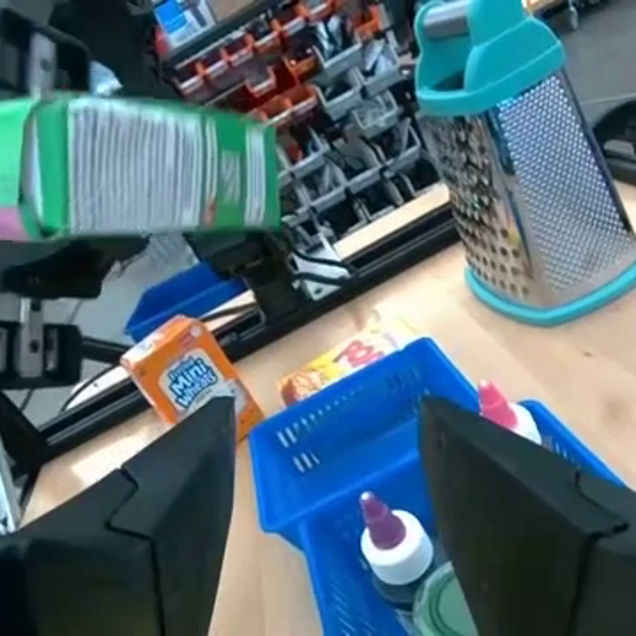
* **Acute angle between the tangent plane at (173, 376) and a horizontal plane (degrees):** 86
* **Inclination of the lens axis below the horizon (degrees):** 27
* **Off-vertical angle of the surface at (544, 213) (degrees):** 6
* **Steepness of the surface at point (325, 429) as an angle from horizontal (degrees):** 79
